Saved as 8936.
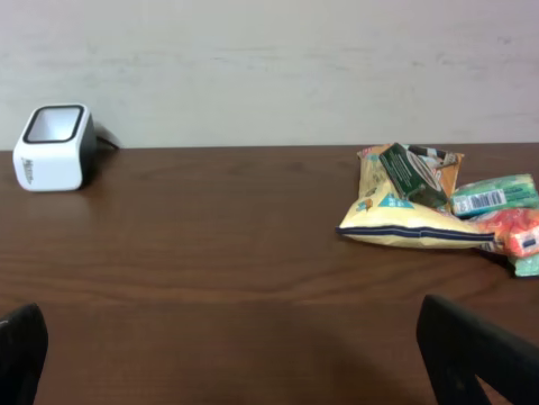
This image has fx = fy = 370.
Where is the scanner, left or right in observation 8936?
Left.
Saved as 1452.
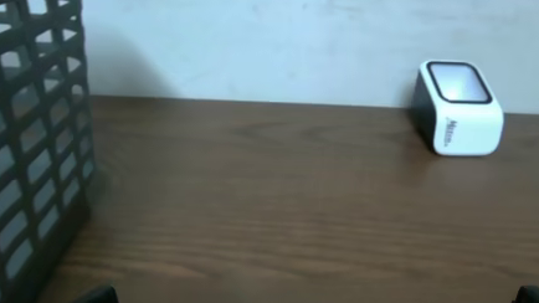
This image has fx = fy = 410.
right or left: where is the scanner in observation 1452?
Right.
